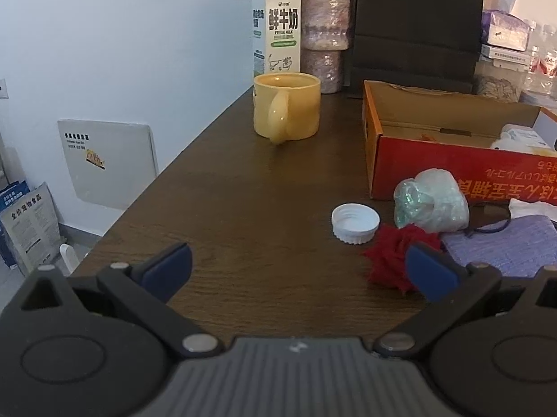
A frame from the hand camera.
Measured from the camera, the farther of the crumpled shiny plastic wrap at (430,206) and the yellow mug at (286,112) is the yellow mug.
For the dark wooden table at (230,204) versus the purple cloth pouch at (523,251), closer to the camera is the purple cloth pouch.
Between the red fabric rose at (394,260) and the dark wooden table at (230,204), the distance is seven inches.
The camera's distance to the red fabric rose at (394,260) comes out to nine inches.
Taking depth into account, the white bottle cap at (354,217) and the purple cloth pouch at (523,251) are six inches apart.
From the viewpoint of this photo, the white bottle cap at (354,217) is eleven inches away.
